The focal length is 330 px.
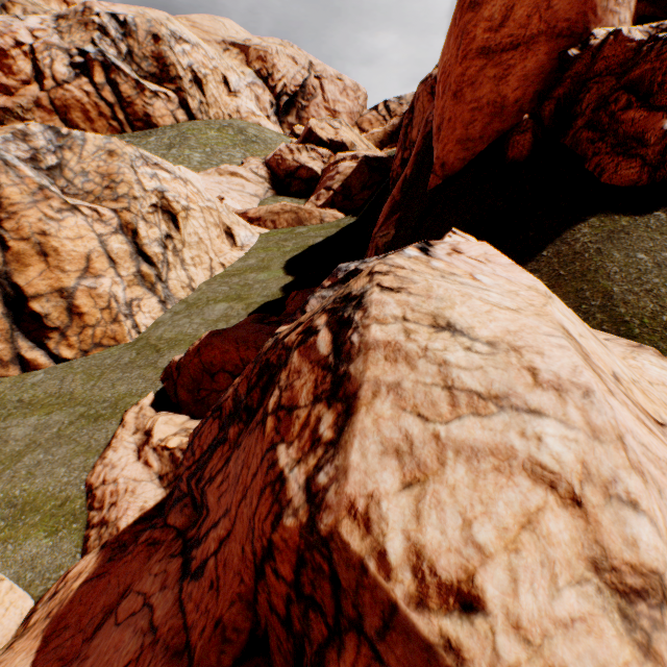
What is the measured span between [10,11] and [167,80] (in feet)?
83.2

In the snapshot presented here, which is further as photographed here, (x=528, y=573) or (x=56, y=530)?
(x=56, y=530)

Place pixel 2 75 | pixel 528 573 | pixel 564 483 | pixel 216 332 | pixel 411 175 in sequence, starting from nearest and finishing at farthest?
pixel 528 573
pixel 564 483
pixel 216 332
pixel 411 175
pixel 2 75

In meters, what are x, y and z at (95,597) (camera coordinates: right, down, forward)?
(-3.22, 3.57, 4.51)

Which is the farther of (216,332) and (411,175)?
(411,175)

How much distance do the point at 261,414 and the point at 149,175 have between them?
52.7 ft

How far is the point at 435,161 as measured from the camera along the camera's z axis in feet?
30.0

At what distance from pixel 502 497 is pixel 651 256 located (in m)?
5.04

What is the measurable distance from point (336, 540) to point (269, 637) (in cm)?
98

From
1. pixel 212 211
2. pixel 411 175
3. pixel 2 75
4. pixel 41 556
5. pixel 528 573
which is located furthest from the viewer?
pixel 2 75

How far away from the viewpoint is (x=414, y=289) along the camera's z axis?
8.50 feet

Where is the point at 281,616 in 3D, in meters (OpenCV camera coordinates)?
(-0.30, 1.63, 1.92)

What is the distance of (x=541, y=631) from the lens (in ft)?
4.44

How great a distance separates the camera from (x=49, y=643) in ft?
14.2

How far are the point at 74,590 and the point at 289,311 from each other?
8455 millimetres

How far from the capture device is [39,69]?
39719 millimetres

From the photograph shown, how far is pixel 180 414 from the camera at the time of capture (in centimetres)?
881

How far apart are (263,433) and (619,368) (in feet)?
9.62

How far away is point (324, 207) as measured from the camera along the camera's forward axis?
82.3 feet

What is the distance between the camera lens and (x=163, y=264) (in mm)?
14273

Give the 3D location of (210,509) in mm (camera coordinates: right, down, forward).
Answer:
(-1331, 1892, 3594)

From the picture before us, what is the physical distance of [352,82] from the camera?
73.6 m

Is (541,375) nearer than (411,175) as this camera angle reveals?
Yes
